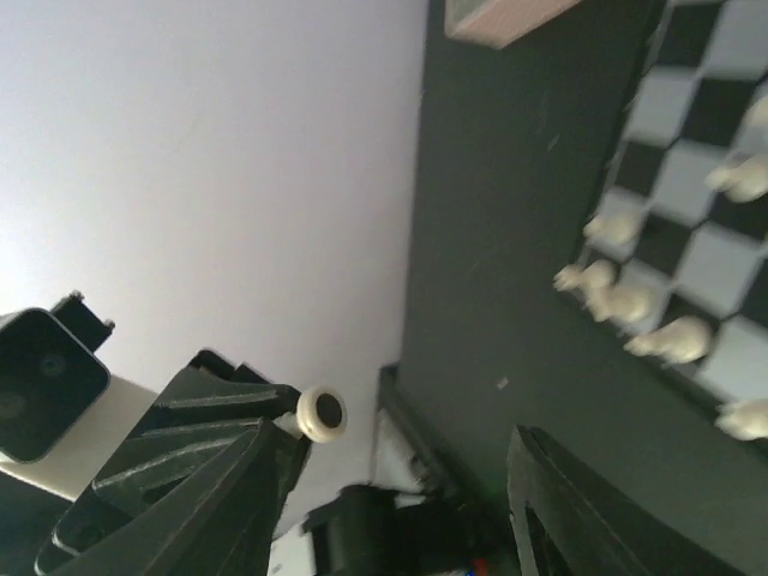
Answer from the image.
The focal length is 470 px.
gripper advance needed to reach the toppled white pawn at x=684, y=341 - 113 millimetres.
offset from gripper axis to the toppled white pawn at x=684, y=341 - 135 millimetres right / 43 millimetres down.
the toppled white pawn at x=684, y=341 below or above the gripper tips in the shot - Above.
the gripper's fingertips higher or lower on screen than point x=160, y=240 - Lower.
